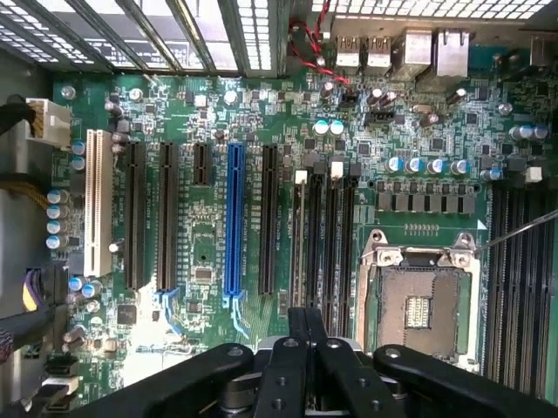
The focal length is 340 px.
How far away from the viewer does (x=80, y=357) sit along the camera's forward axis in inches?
8.44

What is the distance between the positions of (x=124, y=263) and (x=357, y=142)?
0.160 metres

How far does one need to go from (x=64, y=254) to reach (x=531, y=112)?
1.003 ft

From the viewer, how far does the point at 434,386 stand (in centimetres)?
8.9

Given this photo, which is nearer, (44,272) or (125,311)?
(44,272)

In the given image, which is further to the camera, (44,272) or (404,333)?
(404,333)

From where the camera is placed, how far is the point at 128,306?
0.701 feet

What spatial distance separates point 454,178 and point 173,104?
181 mm

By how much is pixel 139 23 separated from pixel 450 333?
0.795 feet

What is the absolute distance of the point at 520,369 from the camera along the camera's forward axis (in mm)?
215

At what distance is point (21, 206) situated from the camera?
0.197 meters

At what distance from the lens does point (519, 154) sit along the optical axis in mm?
213

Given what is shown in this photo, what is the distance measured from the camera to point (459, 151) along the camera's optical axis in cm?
21.3

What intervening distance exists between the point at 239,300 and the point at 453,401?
14.2 cm

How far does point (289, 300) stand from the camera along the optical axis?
0.701 feet

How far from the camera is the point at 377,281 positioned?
0.213 meters

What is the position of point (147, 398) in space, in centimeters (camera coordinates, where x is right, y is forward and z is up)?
(-3.1, 7.9, -4.3)

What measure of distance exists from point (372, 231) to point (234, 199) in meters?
0.087

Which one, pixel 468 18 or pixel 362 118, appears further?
pixel 362 118

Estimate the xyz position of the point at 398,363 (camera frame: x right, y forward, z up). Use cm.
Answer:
(3.5, 9.8, -4.4)

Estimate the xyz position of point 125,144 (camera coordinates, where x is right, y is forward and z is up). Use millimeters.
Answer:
(-92, 206, 41)
